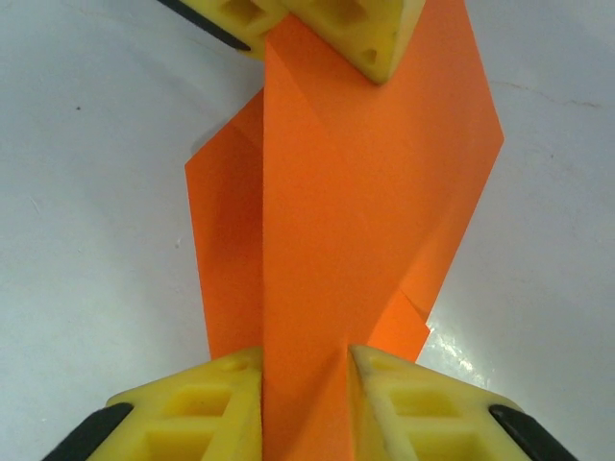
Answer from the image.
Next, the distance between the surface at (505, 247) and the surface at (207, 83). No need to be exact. 0.13 meters.
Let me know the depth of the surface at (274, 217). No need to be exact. 0.08 meters.
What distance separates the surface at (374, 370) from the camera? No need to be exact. 0.08 meters.
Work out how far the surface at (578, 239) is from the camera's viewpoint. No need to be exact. 0.16 meters.
